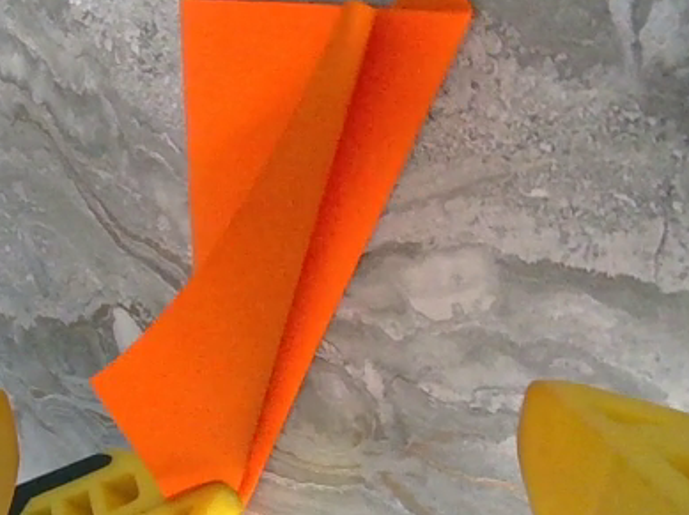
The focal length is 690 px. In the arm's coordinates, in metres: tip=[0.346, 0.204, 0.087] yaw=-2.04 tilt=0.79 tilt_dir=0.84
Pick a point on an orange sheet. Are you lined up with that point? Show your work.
Orange sheet: pixel (307, 96)
Going straight down, the gripper lands at: (503, 263)
Gap right in the picture: about -0.045 m
Gap up in the picture: about 0.031 m
Picture right, in the arm's axes = (cos(yaw), sin(yaw)) = (cos(-2.04), sin(-2.04)) = (-0.452, -0.892)
Picture up, in the arm's axes = (-sin(yaw), cos(yaw)) = (0.892, -0.452)
Move = gap right * picture right + gap up * picture up = -0.045 * (-0.452, -0.892) + 0.031 * (0.892, -0.452) = (0.048, 0.026) m
Target = tip + move = (0.346, 0.204) + (0.048, 0.026) = (0.394, 0.230) m
Length of the move = sqrt(0.048^2 + 0.026^2) = 0.055 m
Lined up (within 0.02 m)? 0.055 >= 0.02, so no
